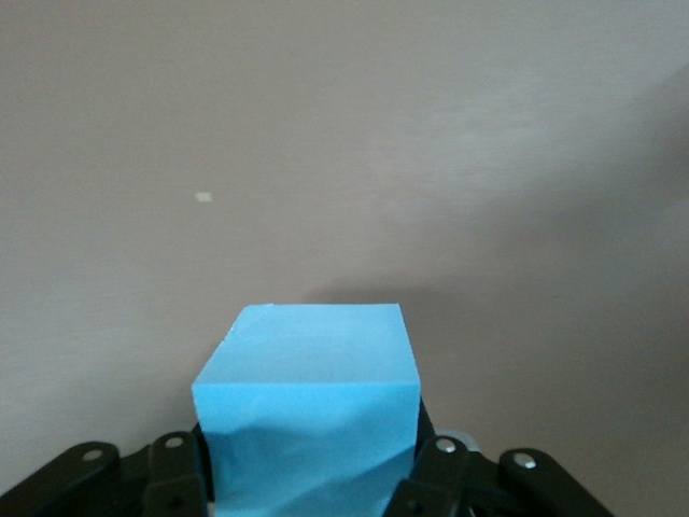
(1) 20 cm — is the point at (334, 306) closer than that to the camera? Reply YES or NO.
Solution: YES
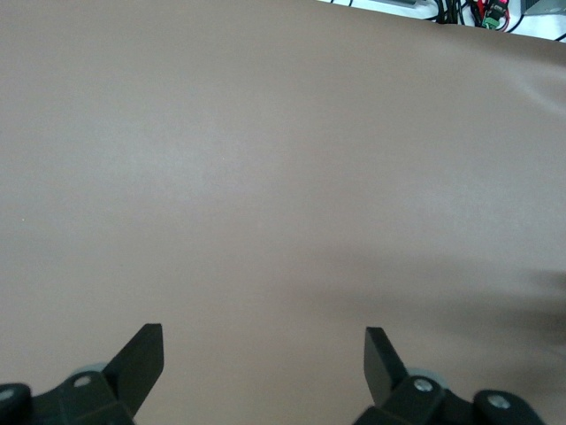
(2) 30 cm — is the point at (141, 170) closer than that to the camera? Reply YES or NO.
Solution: NO
